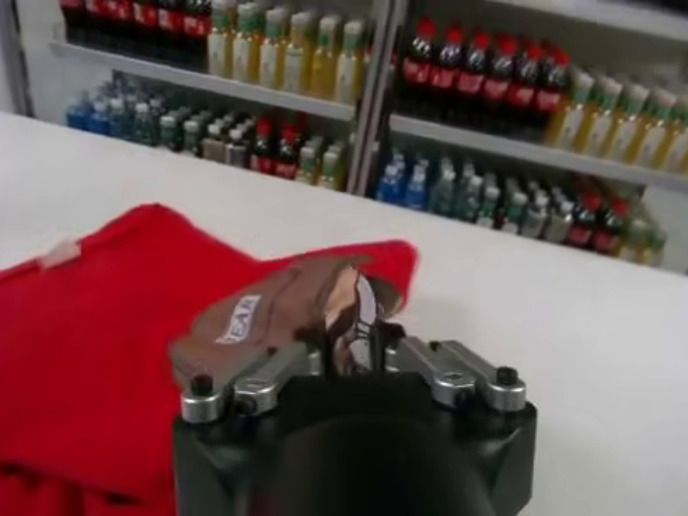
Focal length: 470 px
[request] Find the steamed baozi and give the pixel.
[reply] not visible
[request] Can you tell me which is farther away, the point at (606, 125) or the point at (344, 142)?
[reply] point at (344, 142)
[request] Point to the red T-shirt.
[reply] (56, 351)
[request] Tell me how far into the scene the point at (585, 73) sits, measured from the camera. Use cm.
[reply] 126.4
